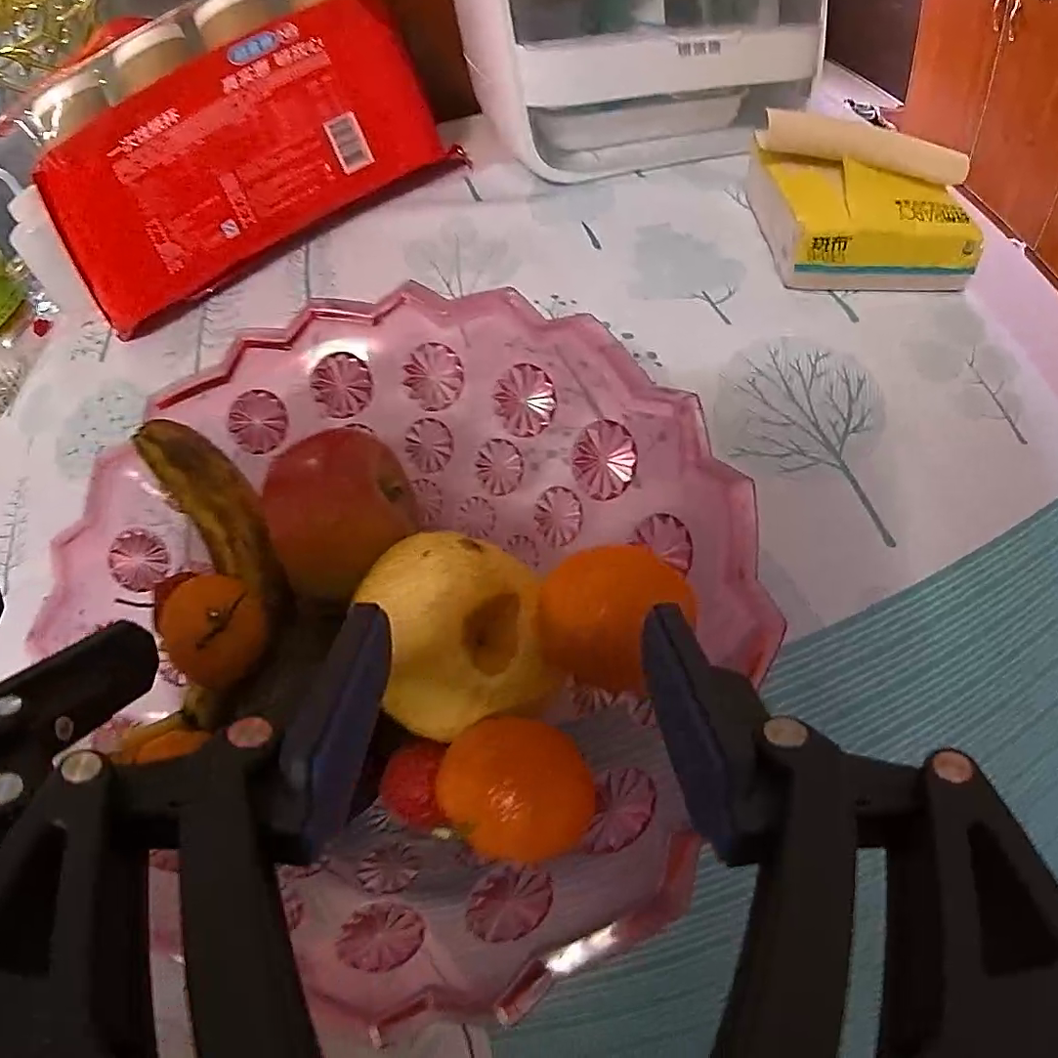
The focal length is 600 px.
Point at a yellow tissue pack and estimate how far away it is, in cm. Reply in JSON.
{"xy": [852, 227], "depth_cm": 27.1}
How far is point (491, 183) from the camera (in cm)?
41.1
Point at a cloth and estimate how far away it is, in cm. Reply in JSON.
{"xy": [998, 574], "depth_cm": 20.4}
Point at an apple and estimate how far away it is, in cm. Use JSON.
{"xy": [336, 495], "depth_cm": 20.2}
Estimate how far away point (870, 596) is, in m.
0.21
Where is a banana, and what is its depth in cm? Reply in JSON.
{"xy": [206, 486], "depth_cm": 21.9}
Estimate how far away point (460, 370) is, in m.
0.25
